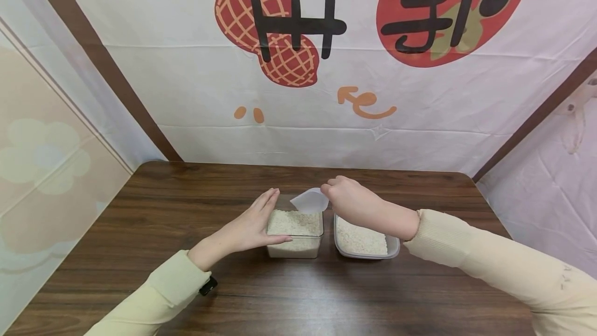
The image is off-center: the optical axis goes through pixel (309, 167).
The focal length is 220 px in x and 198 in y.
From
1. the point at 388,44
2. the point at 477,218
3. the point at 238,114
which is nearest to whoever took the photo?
the point at 388,44

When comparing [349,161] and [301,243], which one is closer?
[301,243]

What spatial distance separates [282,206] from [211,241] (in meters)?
0.184

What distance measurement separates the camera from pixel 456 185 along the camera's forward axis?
66.9 cm

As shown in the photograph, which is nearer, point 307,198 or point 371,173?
point 307,198

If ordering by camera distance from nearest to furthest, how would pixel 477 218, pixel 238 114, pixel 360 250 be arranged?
pixel 360 250
pixel 238 114
pixel 477 218

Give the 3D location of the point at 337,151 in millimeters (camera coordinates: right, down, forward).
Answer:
(79, -52, 636)

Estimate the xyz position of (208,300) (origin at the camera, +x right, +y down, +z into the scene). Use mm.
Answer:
(-189, 272, 415)

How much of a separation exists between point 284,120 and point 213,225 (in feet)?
1.070

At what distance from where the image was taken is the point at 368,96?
0.501 metres

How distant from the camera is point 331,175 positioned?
67.8 cm

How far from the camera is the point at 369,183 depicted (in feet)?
2.125

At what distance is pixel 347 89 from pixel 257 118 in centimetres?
22.3

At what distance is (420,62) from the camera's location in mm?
443

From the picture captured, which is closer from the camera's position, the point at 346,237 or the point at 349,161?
the point at 346,237

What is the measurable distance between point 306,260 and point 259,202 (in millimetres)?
186

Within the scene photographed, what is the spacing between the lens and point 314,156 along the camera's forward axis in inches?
25.51

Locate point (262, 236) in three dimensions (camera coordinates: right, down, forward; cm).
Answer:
(-7.8, 12.7, 37.6)

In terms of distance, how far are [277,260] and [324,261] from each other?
100 millimetres

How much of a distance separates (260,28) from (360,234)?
495 millimetres

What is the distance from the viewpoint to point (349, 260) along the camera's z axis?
48.8 cm

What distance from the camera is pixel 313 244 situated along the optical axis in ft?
1.461

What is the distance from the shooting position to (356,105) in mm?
517
